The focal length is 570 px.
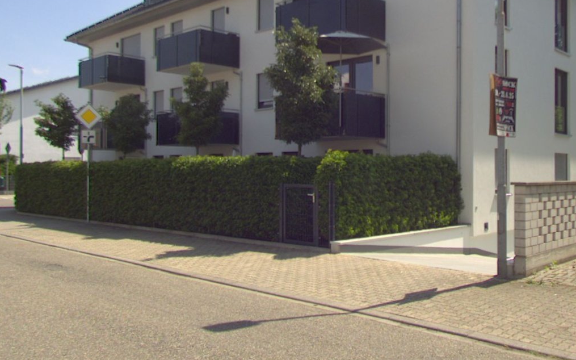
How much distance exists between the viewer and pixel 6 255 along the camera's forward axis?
1080 cm

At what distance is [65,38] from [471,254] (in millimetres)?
24858

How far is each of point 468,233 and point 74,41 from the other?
939 inches

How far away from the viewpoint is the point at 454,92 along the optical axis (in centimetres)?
1450

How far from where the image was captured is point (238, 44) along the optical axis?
20.9 meters

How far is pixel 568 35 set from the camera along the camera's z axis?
18928 millimetres

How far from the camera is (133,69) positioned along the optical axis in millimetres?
25599

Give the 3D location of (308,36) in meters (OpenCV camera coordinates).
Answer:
(0.49, -3.17, 12.77)

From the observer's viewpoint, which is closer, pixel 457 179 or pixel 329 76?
pixel 329 76

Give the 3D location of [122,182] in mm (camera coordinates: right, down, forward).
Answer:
(-4733, 55, 16762)

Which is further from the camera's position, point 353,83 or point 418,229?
point 353,83

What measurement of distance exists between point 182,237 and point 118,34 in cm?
1722

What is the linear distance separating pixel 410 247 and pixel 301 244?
103 inches

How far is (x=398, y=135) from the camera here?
1584 cm

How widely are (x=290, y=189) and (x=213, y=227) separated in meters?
2.66

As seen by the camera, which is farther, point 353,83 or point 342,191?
point 353,83

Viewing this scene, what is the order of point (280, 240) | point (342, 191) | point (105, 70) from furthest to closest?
1. point (105, 70)
2. point (280, 240)
3. point (342, 191)

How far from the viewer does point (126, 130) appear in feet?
61.7

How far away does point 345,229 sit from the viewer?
11.2m

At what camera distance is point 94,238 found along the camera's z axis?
45.6 ft

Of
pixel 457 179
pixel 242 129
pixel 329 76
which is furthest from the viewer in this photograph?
pixel 242 129

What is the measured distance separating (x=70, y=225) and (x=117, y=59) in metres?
10.4

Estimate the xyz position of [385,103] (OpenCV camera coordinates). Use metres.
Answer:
(2.83, -2.15, 16.15)
